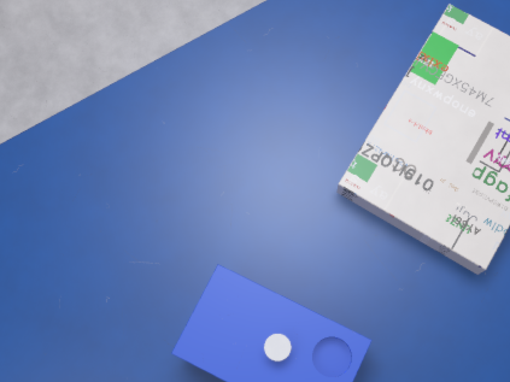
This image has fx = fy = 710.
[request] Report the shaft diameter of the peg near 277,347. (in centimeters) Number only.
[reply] 2.3
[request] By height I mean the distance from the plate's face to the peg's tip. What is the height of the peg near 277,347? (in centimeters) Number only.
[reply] 1.4
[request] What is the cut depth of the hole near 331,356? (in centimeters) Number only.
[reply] 0.8
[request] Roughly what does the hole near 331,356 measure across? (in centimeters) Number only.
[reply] 3.5
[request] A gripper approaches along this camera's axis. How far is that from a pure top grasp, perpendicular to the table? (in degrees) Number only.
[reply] 15
